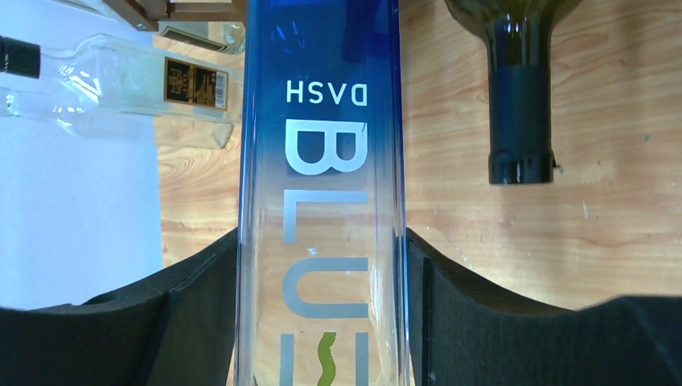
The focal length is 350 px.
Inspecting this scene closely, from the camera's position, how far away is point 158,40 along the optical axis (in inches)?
28.28

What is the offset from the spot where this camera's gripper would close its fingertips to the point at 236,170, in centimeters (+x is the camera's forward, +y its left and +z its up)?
(36.6, 14.5, 5.0)

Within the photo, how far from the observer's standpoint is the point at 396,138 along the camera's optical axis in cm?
13.5

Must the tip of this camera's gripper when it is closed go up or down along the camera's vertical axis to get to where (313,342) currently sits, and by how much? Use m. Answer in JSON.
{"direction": "down", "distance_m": 0.031}

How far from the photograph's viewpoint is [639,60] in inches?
7.93

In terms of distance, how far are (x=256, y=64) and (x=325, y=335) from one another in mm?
103

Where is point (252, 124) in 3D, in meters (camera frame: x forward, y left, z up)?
(0.129, 0.032, 0.025)

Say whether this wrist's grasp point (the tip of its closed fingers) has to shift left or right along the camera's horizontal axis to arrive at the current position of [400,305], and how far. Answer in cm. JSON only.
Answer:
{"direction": "right", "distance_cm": 2.8}

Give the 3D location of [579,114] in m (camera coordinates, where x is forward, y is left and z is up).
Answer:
(0.222, -0.156, 0.050)

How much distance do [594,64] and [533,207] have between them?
0.10 metres

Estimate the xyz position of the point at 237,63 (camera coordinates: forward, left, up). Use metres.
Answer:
(0.507, 0.147, 0.187)

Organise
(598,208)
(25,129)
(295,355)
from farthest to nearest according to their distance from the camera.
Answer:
1. (25,129)
2. (598,208)
3. (295,355)

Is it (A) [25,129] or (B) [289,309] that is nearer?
(B) [289,309]

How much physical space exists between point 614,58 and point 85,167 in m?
0.82

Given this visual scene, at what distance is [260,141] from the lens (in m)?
0.13

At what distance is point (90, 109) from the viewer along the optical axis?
0.39 meters

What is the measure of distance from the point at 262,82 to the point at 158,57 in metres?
0.28

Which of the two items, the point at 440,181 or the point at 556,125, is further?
the point at 440,181

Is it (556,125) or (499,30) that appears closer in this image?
(499,30)

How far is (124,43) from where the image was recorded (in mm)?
325

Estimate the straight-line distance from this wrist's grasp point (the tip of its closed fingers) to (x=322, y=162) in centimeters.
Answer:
3.7

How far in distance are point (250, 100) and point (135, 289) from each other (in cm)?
7.7

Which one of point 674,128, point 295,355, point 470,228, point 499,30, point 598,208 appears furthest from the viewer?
point 470,228

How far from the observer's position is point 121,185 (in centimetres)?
72.5

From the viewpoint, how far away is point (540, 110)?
160mm

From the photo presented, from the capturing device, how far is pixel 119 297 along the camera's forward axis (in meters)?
0.07

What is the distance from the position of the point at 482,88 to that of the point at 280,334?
0.775 ft
